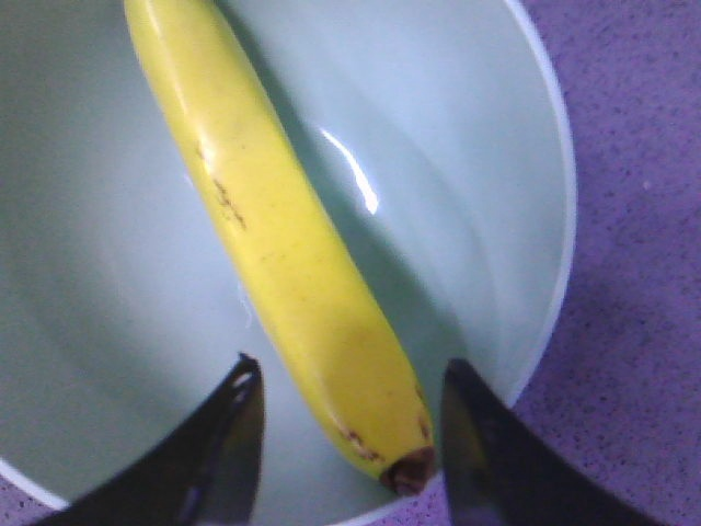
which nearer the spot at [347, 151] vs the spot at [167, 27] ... the spot at [167, 27]
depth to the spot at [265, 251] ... 0.177 m
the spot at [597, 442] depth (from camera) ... 0.279 m
